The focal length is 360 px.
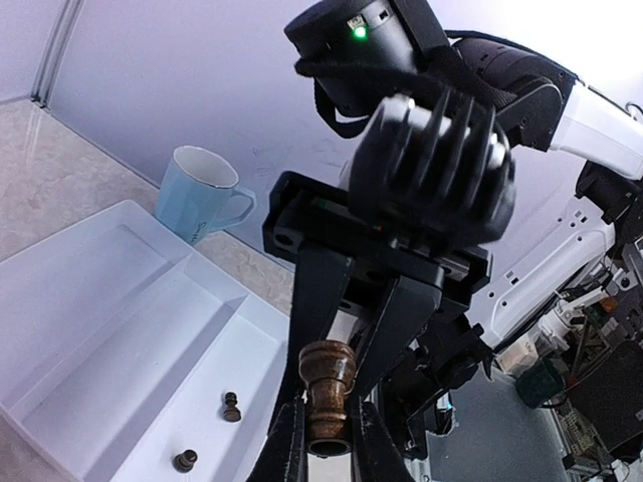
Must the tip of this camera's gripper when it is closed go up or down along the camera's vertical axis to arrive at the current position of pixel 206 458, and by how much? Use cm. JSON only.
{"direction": "down", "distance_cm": 12.4}

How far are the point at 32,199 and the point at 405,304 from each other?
0.42 meters

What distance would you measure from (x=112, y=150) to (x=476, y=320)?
633 mm

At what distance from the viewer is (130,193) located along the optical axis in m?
0.44

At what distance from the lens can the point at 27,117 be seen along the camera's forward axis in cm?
40.2

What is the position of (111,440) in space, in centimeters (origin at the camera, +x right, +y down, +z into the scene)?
(-15.8, 14.8, 20.2)

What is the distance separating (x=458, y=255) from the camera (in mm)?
142

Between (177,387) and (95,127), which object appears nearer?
(177,387)

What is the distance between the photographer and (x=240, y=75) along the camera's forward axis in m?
0.48

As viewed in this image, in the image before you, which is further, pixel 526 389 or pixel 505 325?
pixel 526 389

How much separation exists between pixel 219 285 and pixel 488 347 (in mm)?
310

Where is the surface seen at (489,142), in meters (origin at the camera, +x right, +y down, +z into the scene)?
(0.043, -0.026, 0.083)

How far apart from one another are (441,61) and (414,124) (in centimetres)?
11.3

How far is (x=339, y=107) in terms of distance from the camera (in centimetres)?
17.9

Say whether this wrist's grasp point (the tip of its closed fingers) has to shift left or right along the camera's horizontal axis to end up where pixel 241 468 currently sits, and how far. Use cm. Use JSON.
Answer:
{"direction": "left", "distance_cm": 6.8}

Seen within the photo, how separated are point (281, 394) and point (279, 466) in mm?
67

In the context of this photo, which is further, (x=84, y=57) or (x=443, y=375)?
(x=84, y=57)

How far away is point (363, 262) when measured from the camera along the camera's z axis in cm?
13.4

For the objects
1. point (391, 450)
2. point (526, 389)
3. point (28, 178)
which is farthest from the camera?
point (526, 389)

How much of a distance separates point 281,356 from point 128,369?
0.17 meters

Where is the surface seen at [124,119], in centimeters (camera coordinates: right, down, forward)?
(-34.3, -21.0, 52.3)

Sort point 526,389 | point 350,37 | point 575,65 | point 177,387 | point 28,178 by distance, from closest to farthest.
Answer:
point 350,37
point 177,387
point 28,178
point 575,65
point 526,389

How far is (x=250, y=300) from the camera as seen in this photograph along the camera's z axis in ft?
1.25

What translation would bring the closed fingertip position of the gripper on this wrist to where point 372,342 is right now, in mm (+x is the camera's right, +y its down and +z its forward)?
(17, -13, 33)

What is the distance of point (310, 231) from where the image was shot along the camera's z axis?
136mm

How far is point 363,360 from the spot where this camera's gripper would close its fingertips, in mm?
36

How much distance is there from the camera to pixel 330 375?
94mm
